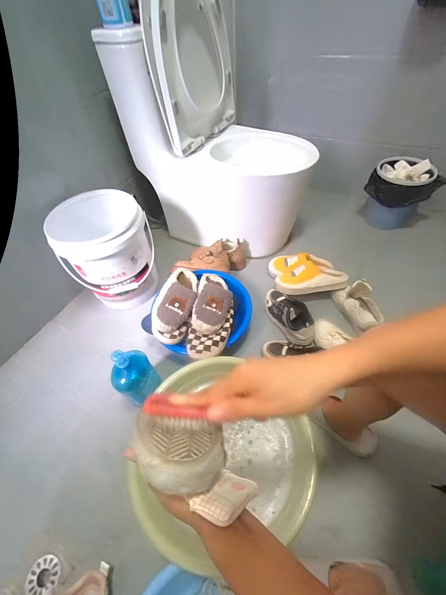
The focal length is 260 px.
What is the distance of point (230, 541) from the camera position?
24.4 cm

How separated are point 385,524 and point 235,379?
0.634m

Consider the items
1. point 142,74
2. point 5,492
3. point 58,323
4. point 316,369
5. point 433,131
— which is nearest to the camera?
point 316,369

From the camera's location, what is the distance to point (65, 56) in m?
0.746

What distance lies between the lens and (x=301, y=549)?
562 millimetres

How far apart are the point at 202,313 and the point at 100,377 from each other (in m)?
0.408

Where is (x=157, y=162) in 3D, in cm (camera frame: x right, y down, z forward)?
(-24.1, -50.1, 95.7)

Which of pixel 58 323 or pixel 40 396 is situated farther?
pixel 58 323

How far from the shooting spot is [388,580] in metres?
0.517

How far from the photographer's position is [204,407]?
0.852 feet

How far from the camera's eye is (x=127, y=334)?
941 mm

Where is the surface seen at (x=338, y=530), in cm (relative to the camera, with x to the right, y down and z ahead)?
(26.0, 52.5, 58.2)

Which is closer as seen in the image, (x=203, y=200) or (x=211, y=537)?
(x=211, y=537)

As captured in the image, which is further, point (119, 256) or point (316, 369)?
point (119, 256)

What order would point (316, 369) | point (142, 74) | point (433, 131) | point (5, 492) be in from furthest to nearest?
point (433, 131) > point (142, 74) > point (5, 492) > point (316, 369)

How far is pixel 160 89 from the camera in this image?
77.0 cm

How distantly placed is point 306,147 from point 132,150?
25.14 inches

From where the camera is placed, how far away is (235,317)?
87.0 cm

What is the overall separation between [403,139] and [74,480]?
1.707m

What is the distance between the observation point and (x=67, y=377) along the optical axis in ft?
2.792

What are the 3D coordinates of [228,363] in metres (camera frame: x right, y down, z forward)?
(0.016, 0.174, 0.683)

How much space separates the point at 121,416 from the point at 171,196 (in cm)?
81.7

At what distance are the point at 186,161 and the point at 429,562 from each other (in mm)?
1227
